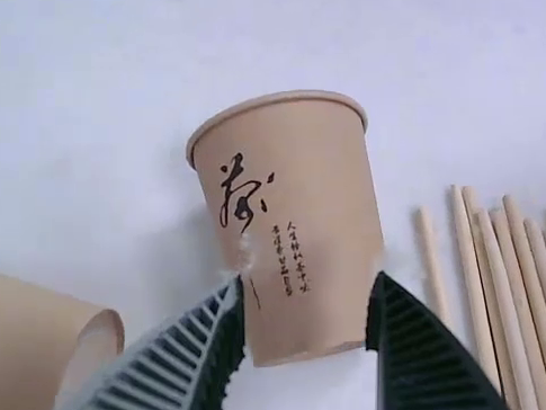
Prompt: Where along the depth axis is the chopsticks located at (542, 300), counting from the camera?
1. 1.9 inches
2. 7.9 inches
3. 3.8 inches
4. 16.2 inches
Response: 2.

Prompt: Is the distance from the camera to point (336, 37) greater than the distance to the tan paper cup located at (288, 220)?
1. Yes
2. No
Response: 1.

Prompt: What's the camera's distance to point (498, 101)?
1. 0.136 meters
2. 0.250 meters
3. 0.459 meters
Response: 2.

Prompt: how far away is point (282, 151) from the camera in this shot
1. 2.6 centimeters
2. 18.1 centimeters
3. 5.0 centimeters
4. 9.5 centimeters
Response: 2.

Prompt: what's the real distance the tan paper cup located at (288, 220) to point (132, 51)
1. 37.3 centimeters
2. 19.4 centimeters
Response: 2.

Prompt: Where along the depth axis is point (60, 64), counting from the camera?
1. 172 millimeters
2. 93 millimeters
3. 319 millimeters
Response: 3.

